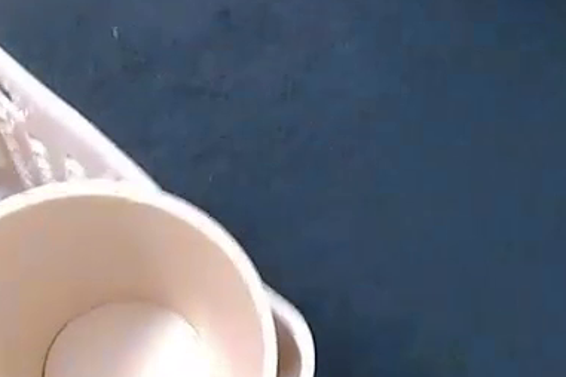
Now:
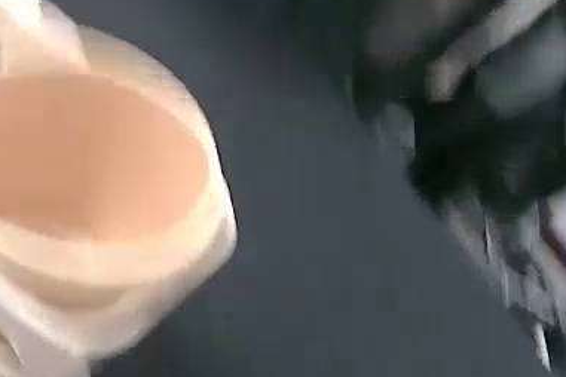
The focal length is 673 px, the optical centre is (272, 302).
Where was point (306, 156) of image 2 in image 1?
[490, 93]
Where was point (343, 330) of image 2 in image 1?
[517, 325]
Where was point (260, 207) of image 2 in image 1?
[421, 174]
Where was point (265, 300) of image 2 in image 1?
[418, 296]
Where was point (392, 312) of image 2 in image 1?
out of view
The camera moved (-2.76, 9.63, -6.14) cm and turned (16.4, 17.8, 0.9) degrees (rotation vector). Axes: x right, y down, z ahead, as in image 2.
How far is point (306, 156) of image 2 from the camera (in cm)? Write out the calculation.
In image 1: (490, 93)
Lens distortion: small
Corrected for the turn = (490, 93) rotated by (-16.4, -17.8, -0.9) degrees = (266, 297)
Disparity in y = 297 − 156 = 141 px
Pixels from centre = 297 − 302 = -5 px
Depth = (focal length × move down − pixels from centre × move ahead) / disparity = (673 × 9.63 − (-5) × (-6.14)) / 141 = (6480.99 − 30.7) / 141 = 6450.29 / 141 = 45.7 cm
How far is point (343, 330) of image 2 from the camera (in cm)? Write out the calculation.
In image 1: (517, 325)
Lens distortion: small
Corrected for the turn = (517, 325) rotated by (-16.4, -17.8, -0.9) degrees = (305, 517)
Disparity in y = 517 − 330 = 187 px
Pixels from centre = 517 − 302 = 215 px
Depth = (focal length × move down − pixels from centre × move ahead) / disparity = (673 × 9.63 − 215 × (-6.14)) / 187 = (6480.99 − (-1320.1)) / 187 = 7801.09 / 187 = 41.7 cm
